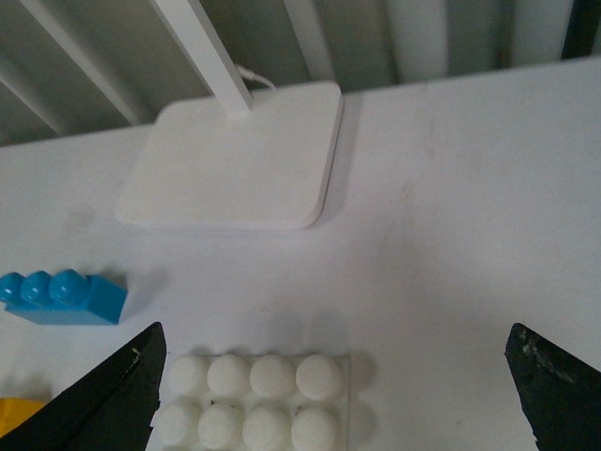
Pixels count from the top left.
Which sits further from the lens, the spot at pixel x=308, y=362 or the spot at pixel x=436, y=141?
The spot at pixel x=436, y=141
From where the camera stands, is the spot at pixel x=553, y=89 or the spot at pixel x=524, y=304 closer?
The spot at pixel x=524, y=304
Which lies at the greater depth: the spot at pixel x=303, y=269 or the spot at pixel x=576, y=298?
The spot at pixel x=303, y=269
